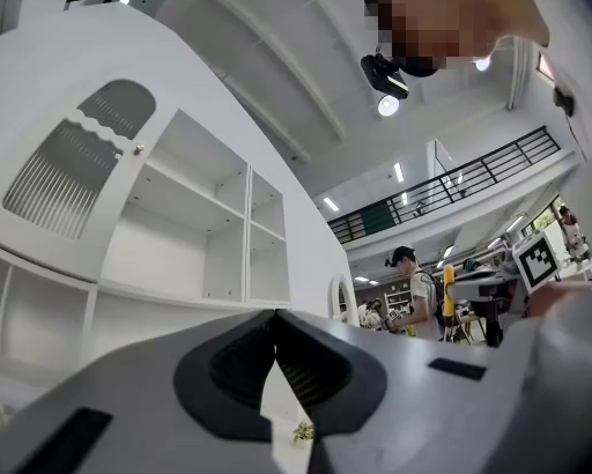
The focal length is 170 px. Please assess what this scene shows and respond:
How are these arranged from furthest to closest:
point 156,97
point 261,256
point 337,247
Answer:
point 337,247
point 261,256
point 156,97

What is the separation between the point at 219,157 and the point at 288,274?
2.079ft

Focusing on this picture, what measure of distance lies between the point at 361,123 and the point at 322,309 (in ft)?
17.803

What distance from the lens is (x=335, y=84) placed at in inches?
144.11

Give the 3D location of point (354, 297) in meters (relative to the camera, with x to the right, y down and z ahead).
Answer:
(0.793, 0.816, 2.284)

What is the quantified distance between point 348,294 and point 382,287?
599.8 centimetres

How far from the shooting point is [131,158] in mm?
283

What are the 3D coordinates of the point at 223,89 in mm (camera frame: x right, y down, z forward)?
(-660, -1437, 1262)

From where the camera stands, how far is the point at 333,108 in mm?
4211

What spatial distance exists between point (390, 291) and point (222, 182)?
7804 mm

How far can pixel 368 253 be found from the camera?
3.998 metres

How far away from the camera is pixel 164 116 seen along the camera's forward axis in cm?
38.5

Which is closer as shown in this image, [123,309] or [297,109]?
[123,309]

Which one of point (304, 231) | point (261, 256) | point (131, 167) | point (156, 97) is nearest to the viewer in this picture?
point (131, 167)

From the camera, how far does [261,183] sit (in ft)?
2.876

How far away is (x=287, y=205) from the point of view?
1540mm

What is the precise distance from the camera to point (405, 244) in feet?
11.997

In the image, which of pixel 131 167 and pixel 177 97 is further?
pixel 177 97

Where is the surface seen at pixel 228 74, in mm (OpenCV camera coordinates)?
(-1498, -3910, 2974)

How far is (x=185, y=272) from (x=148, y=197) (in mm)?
315

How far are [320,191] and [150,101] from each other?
5.391 m

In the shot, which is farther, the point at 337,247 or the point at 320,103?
the point at 320,103

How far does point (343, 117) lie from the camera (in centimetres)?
445.4
